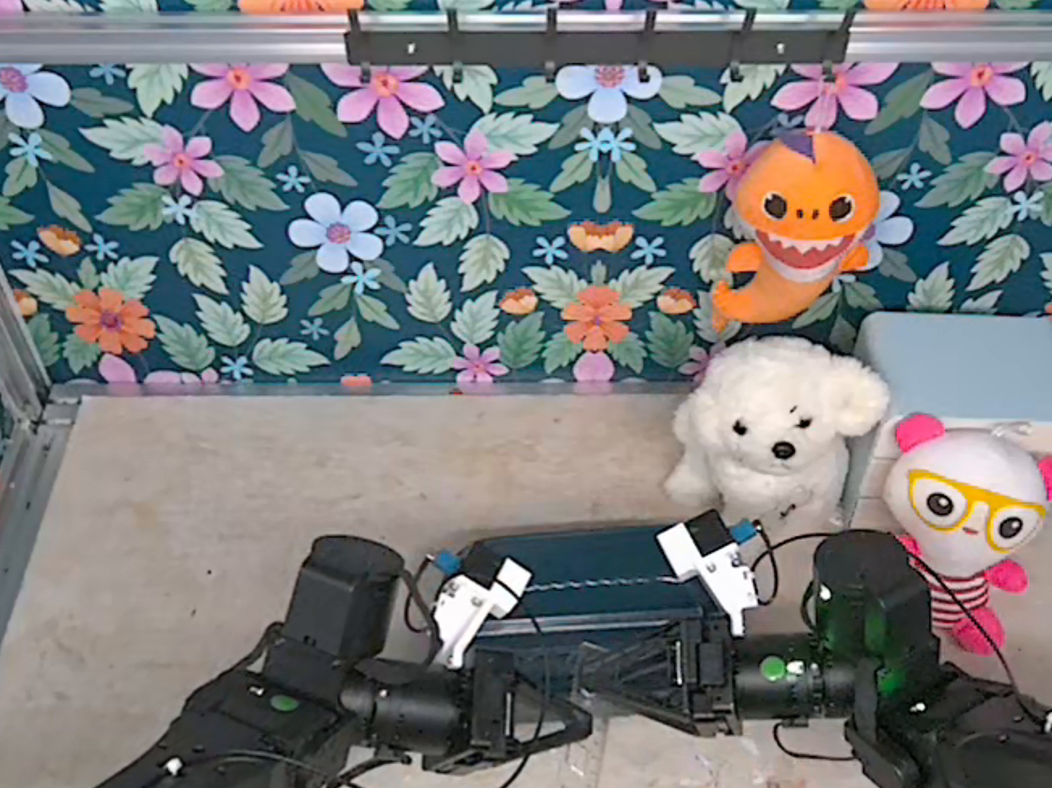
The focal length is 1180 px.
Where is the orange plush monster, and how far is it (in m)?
(808, 202), 0.987 m
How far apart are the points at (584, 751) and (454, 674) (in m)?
0.109
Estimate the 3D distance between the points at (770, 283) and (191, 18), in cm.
53.9
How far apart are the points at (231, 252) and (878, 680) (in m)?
0.739
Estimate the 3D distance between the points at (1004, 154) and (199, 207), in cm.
73.5
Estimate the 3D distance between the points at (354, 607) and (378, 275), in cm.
55.1
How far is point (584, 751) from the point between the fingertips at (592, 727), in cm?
1.7
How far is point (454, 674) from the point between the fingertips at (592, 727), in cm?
10.6
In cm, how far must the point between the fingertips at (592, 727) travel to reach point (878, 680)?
19.2
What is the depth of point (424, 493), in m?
1.146
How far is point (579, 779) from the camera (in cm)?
78.1
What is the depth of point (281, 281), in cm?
116.8
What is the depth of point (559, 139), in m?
1.051
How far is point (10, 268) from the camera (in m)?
1.149
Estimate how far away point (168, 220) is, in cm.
111.1
